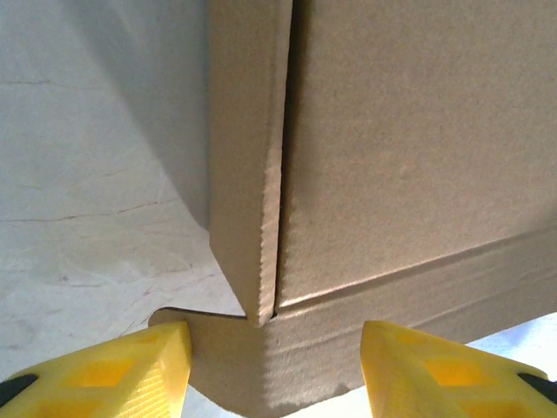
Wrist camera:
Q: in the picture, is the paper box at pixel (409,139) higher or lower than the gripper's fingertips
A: In the picture, the paper box at pixel (409,139) appears higher than the gripper's fingertips.
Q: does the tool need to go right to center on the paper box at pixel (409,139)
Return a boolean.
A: true
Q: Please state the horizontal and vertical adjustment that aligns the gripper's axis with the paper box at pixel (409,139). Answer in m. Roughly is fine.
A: It's 0.04 m right and 0.05 m up in the gripper's frame.
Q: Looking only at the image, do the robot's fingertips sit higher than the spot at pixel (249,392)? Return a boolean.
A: True.
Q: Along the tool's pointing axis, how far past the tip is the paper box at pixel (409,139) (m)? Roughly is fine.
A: 0.02 m from the fingertips.
